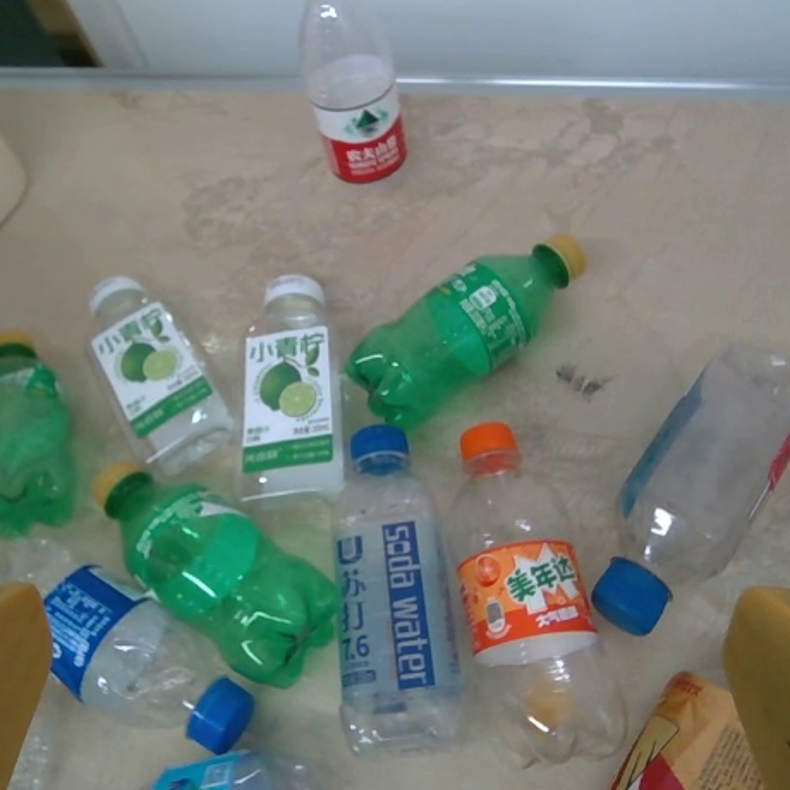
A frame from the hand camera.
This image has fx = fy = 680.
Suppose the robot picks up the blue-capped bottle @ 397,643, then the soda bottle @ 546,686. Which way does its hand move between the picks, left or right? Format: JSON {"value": "right"}
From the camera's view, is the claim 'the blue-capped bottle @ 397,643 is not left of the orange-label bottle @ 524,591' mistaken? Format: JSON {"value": "yes"}
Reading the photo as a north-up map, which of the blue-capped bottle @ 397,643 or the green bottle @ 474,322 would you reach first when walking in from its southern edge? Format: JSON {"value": "the blue-capped bottle"}
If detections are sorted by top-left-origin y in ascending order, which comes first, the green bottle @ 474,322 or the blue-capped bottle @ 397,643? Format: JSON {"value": "the green bottle"}
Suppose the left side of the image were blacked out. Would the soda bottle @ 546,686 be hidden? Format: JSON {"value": "no"}
